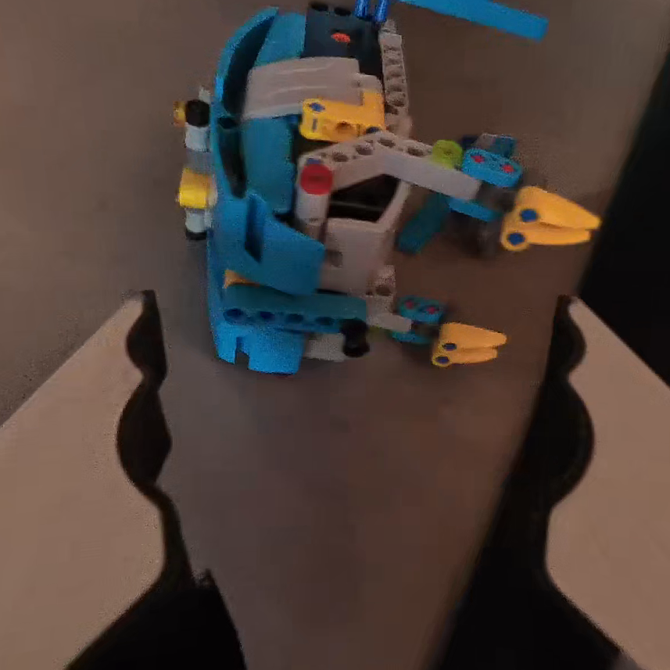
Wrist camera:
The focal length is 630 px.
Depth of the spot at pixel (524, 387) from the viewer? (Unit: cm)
23.6 cm
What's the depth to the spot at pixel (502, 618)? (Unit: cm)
17.2 cm
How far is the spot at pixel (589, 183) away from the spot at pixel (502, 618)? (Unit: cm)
22.6 cm
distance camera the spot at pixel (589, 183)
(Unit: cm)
31.4 cm
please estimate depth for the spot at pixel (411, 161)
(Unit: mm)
165 mm
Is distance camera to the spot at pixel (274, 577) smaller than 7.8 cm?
Nope
